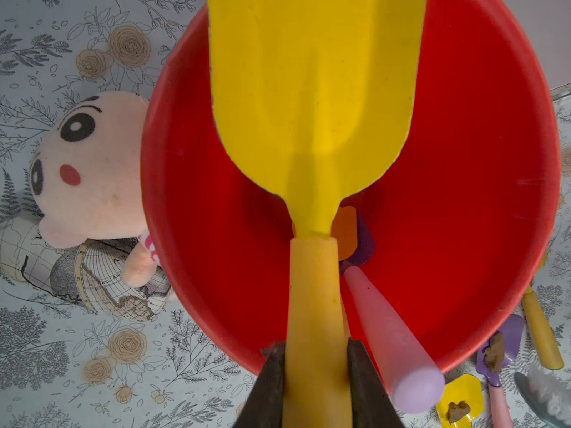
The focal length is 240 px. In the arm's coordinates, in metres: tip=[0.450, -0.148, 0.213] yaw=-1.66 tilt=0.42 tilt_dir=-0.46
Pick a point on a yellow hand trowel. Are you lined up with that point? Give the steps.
Yellow hand trowel: pixel (313, 92)
Spot straight below the gripper: (314, 351)
Gap right in the image ≈ 0.001 m
Gap up in the image ≈ 0.094 m
Image right, in the arm's axes = (cos(yaw), sin(yaw)) = (cos(-1.66), sin(-1.66)) = (-0.089, -0.996)
Image up, in the arm's axes = (-sin(yaw), cos(yaw)) = (0.996, -0.089)
Move = gap right × image right + gap up × image up = 0.001 × (-0.089, -0.996) + 0.094 × (0.996, -0.089) = (0.094, -0.009) m
Target = tip + move = (0.450, -0.148) + (0.094, -0.009) = (0.544, -0.157) m
Length of the move = √(0.094² + (-0.009)²) = 0.094 m
Lined up (within 0.02 m)? 0.094 ≥ 0.02, so no
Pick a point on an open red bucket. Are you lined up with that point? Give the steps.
Open red bucket: pixel (449, 222)
Spot straight below the gripper: (314, 351)
Gap right in the image ≈ 0.116 m
Gap up in the image ≈ 0.037 m
Image right, in the arm's axes = (cos(yaw), sin(yaw)) = (cos(-1.66), sin(-1.66)) = (-0.089, -0.996)
Image up, in the arm's axes = (-sin(yaw), cos(yaw)) = (0.996, -0.089)
Move = gap right × image right + gap up × image up = 0.116 × (-0.089, -0.996) + 0.037 × (0.996, -0.089) = (0.027, -0.119) m
Target = tip + move = (0.450, -0.148) + (0.027, -0.119) = (0.477, -0.267) m
Length of the move = √(0.027² + (-0.119)²) = 0.122 m
Lined up (within 0.02 m)? 0.122 ≥ 0.02, so no
